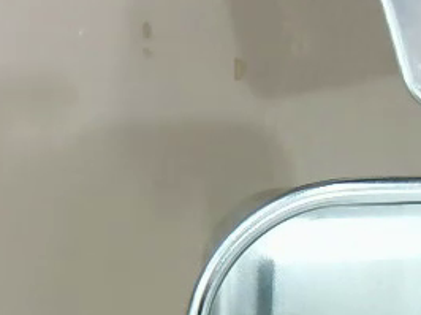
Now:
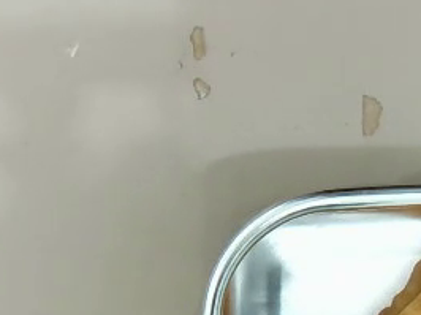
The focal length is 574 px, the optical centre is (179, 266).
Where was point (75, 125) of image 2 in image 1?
[81, 72]
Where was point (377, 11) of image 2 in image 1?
[243, 13]
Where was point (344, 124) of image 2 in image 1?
[224, 72]
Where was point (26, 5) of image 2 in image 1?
[56, 8]
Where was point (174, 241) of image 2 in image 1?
[133, 134]
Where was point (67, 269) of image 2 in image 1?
[73, 149]
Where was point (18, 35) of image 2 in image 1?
[51, 24]
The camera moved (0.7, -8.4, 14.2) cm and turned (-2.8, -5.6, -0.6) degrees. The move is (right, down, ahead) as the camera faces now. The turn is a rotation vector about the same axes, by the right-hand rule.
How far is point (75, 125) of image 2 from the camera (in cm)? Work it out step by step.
Same point in image 1: (81, 72)
Lens distortion: too large to triangulate
Depth by eye ≈ 16.9 cm
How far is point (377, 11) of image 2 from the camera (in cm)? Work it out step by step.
Same point in image 1: (243, 13)
Lens distortion: too large to triangulate
Depth by eye ≈ 16.1 cm
